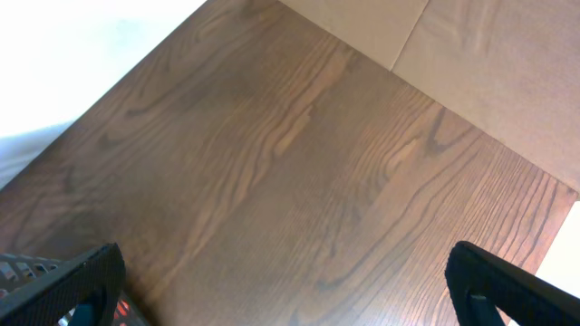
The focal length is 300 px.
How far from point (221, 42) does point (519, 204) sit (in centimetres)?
64.1

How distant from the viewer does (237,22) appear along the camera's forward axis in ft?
2.05

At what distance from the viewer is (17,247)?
1.642 ft

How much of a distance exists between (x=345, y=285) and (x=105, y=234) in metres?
0.42

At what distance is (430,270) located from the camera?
47.9 cm

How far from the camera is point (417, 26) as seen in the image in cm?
46.5

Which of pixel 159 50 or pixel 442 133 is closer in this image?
pixel 442 133

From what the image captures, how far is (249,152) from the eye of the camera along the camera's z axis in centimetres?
54.2

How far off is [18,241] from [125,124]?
0.27 meters

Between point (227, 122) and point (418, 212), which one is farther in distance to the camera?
point (227, 122)

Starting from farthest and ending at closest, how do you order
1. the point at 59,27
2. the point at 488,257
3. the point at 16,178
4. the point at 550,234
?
the point at 16,178 > the point at 550,234 > the point at 59,27 > the point at 488,257

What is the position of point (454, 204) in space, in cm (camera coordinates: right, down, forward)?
(29.1, 7.4, 50.9)

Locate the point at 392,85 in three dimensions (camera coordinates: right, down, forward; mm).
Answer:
(207, -150, 576)

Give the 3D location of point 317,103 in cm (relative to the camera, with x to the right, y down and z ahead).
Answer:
(5.8, -11.2, 56.8)

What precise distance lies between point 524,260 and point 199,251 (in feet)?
1.77

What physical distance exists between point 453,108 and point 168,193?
0.55m

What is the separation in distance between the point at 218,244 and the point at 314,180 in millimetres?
198

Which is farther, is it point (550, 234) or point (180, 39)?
point (180, 39)

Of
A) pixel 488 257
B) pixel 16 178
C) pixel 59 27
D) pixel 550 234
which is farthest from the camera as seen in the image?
pixel 16 178

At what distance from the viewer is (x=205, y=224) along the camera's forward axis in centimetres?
50.6

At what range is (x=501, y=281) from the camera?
7.2 cm

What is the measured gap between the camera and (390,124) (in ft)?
1.81

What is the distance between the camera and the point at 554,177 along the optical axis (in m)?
0.52
